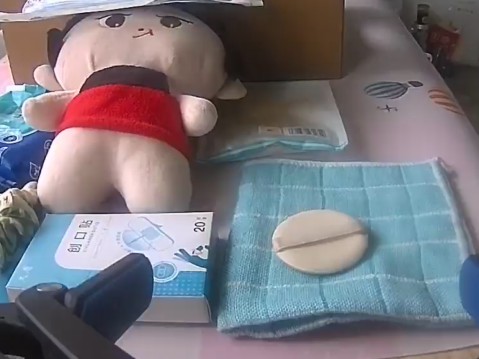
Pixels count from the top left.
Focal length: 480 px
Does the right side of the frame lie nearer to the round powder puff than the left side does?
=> Yes
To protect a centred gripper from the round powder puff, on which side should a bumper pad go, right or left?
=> Right
